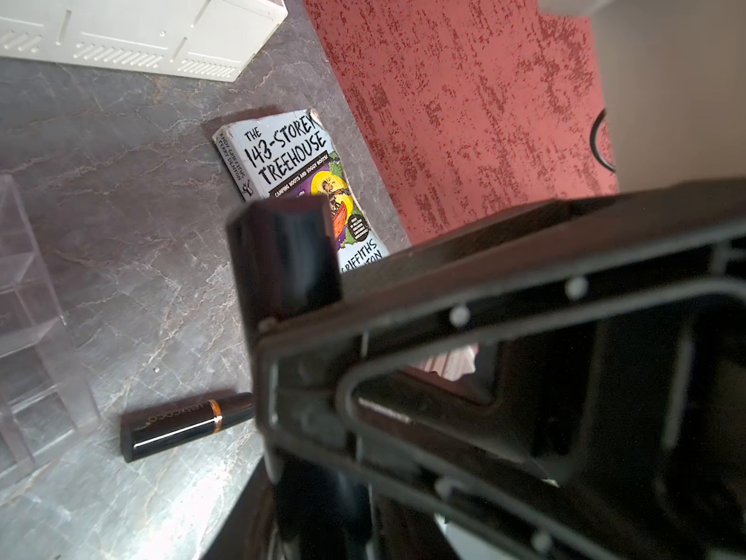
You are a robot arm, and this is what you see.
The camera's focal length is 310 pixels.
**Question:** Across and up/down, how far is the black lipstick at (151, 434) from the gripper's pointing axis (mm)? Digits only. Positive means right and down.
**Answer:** -98, 61

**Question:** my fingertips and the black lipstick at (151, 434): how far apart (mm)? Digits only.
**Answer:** 128

